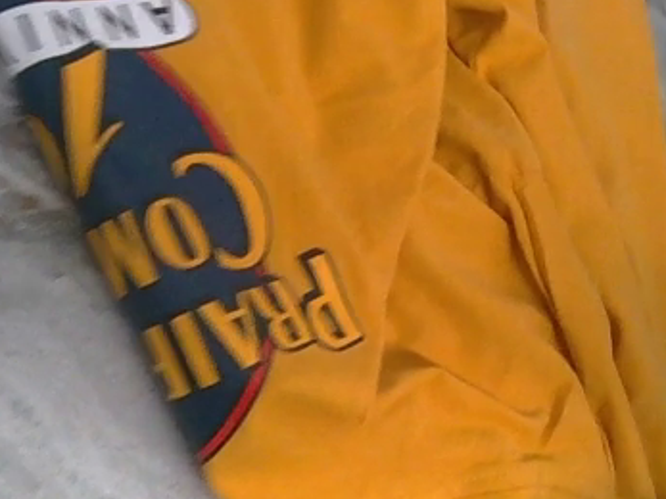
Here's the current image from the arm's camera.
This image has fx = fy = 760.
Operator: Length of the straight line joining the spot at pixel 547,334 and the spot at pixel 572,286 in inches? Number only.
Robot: 0.9
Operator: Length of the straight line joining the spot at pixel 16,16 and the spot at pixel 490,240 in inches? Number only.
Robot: 7.4
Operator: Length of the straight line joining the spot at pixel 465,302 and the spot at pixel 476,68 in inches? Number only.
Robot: 4.3
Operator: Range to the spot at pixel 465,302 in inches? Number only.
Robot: 11.3
